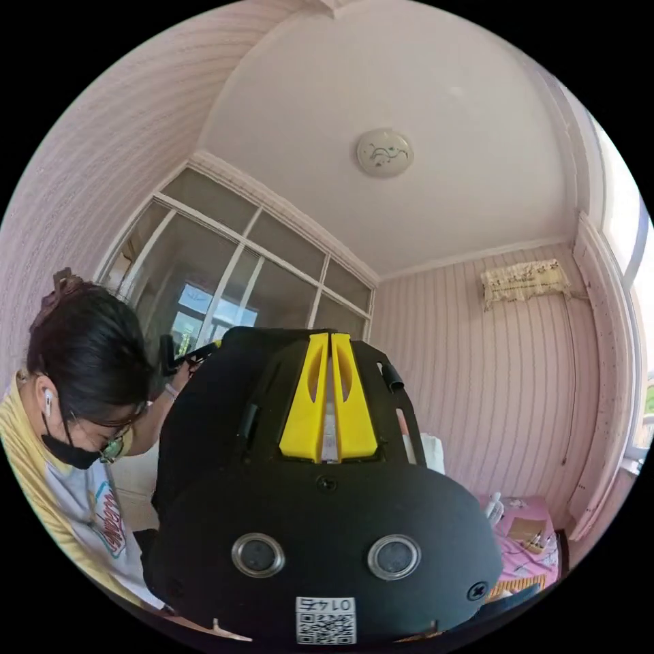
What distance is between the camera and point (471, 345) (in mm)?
1426

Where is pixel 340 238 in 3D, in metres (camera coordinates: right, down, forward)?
(0.147, -1.041, 1.954)

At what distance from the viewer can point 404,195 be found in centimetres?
125.0

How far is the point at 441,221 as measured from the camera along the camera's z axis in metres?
1.361

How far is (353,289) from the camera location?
2310 mm

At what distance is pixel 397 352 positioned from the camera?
6.656 ft

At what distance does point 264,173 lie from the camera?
125.1cm

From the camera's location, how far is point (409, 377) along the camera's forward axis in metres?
1.830

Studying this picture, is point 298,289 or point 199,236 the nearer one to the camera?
point 199,236

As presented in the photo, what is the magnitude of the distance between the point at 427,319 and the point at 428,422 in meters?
1.028

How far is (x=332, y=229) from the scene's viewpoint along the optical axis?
1849mm

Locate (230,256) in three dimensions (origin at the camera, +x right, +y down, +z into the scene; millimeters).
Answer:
(-841, -665, 1455)

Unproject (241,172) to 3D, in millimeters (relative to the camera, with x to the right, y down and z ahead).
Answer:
(-780, -1454, 1259)

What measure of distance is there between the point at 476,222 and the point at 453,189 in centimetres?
41.2

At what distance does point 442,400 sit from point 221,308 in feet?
6.858

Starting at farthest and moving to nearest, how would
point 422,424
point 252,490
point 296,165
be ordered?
point 422,424 > point 296,165 > point 252,490

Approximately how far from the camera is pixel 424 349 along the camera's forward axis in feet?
5.888

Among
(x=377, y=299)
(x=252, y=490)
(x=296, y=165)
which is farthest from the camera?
(x=377, y=299)

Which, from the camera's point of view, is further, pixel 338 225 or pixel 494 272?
pixel 338 225

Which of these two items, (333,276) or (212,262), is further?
(333,276)

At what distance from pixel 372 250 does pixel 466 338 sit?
1368 mm

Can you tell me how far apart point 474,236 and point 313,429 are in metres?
2.121

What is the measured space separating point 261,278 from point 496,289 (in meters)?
2.077
